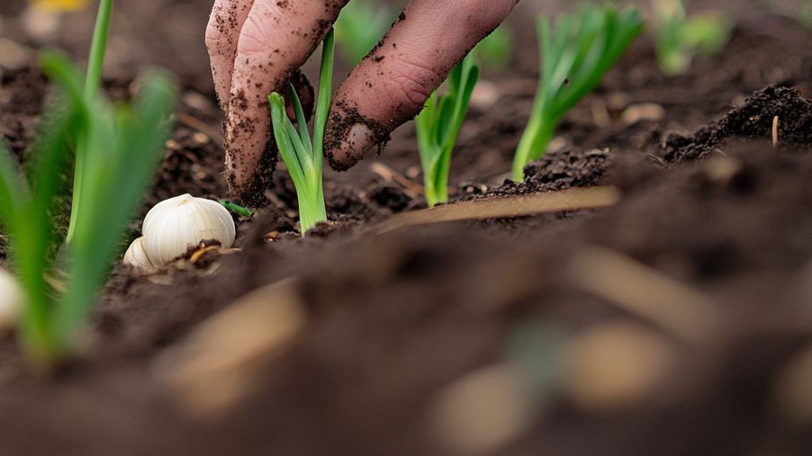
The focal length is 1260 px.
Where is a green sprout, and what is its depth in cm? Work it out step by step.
Position in the image: (43, 183)
Opposite edges: (37, 361), (79, 73)
Size in pixels = sqrt((79 - 37)^2 + (361 - 73)^2) = 291 px
Physical size ≈ 7.0 cm
Depth = focal length * physical size / size in pixels = 1260 * 7.0 / 291 = 30.3 cm
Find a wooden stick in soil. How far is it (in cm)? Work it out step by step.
Position in the image: (507, 208)
Opposite edges: (372, 230), (620, 194)
Size in pixels = sqrt((620 - 372)^2 + (230 - 194)^2) = 251 px
Physical size ≈ 7.7 cm
Depth = focal length * physical size / size in pixels = 1260 * 7.7 / 251 = 38.7 cm
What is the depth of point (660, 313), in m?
0.259
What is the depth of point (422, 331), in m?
0.266
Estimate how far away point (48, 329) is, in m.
0.290
